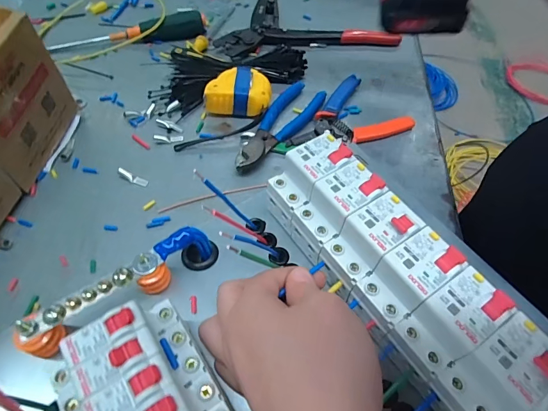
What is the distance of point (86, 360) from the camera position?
19.5cm

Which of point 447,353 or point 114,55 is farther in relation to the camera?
point 114,55

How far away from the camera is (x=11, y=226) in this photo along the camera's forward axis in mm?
339

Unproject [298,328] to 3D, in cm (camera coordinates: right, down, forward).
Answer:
(1.3, 6.3, 18.7)

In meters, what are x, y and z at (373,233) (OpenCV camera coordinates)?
(0.066, 0.019, 0.245)

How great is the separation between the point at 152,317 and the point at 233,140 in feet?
0.759

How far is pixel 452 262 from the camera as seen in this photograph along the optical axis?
231 millimetres

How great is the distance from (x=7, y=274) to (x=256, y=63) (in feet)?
1.146

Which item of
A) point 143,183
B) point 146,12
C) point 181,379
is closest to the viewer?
point 181,379

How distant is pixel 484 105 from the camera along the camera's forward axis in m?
1.172

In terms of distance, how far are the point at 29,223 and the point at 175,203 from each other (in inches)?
5.31

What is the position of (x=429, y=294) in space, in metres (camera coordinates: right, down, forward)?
(0.094, 0.054, 0.222)

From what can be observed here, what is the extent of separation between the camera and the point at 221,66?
1.500 feet

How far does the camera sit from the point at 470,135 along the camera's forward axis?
1087 millimetres

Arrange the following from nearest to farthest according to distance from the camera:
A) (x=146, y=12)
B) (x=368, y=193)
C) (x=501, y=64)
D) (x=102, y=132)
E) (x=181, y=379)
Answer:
(x=181, y=379) → (x=368, y=193) → (x=102, y=132) → (x=146, y=12) → (x=501, y=64)

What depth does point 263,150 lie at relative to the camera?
39.0cm

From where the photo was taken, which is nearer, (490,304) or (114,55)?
(490,304)

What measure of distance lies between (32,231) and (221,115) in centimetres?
22.8

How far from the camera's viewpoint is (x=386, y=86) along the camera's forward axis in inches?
19.27

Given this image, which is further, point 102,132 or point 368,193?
point 102,132

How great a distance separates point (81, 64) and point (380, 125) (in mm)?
399

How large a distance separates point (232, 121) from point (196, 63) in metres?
0.091

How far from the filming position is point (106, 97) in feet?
1.474
